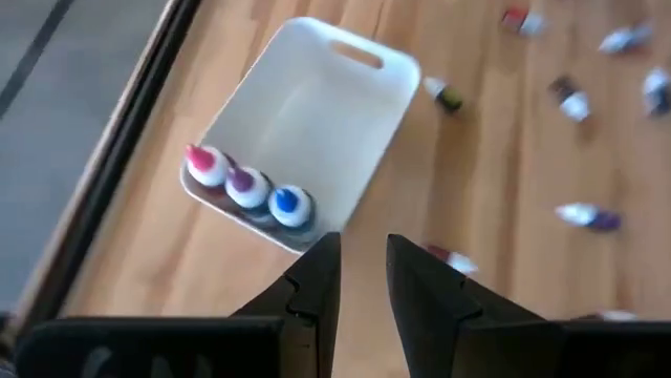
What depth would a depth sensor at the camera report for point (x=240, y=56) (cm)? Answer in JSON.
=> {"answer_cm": 40.7}
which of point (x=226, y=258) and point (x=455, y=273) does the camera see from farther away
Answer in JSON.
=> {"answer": "point (x=226, y=258)"}
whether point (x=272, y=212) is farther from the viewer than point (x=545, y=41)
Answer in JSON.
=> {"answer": false}
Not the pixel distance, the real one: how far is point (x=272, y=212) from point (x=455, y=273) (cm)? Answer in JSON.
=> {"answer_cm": 17.9}
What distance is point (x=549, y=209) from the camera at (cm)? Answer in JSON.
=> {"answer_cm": 33.3}
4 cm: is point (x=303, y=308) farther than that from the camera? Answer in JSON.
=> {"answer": true}
